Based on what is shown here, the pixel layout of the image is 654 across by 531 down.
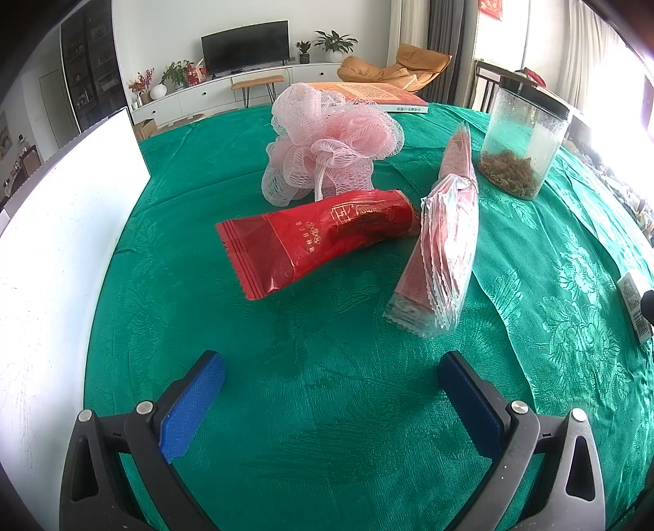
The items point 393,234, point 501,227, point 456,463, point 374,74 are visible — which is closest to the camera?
point 456,463

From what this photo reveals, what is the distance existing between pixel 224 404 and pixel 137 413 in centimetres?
4.7

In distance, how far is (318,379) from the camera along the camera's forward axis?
108mm

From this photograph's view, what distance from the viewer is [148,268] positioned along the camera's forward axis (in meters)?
0.146

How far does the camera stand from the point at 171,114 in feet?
5.997

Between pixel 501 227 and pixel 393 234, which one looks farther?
pixel 501 227

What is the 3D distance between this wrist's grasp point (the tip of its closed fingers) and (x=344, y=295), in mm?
28

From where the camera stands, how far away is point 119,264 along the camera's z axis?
0.490 ft

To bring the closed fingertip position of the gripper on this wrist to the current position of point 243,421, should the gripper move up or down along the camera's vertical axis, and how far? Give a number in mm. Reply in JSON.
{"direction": "down", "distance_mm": 28}

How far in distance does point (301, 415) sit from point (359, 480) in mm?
39

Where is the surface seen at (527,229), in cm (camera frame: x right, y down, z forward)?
(17.6, -4.5, 17.0)

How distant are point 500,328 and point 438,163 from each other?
18.4 cm

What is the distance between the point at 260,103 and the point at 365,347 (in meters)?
2.715

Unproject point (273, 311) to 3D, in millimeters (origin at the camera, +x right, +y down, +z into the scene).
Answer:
(-29, 16, 128)

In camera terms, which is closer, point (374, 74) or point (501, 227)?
point (501, 227)

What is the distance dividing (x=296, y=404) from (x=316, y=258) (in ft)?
0.213

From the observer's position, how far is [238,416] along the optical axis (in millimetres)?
96

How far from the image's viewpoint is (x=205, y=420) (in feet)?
0.307

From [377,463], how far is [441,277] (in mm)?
81

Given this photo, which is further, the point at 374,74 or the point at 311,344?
the point at 374,74

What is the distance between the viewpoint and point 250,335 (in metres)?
0.120

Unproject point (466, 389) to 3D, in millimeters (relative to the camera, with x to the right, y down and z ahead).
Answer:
(53, 42, 80)

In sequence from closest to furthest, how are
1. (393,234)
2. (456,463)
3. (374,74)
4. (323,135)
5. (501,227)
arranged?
1. (456,463)
2. (323,135)
3. (393,234)
4. (501,227)
5. (374,74)

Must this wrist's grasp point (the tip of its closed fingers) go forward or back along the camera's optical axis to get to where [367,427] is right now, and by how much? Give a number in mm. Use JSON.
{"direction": "back", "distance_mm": 36}

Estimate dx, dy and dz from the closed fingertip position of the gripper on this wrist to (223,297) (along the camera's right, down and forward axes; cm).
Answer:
(-5.9, -2.5, 0.2)

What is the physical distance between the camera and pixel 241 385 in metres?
0.105

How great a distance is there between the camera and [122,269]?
146 millimetres
